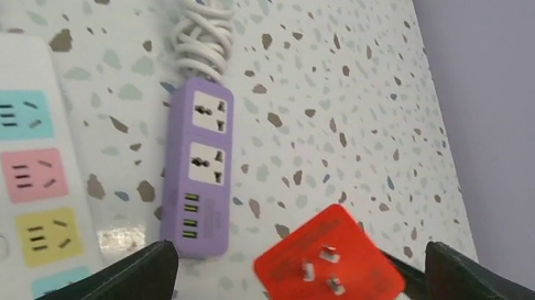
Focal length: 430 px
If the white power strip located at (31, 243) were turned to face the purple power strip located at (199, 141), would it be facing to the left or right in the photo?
Right
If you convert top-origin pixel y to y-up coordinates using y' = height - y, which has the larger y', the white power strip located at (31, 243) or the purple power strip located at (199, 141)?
The purple power strip
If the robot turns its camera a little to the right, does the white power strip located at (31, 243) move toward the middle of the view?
No
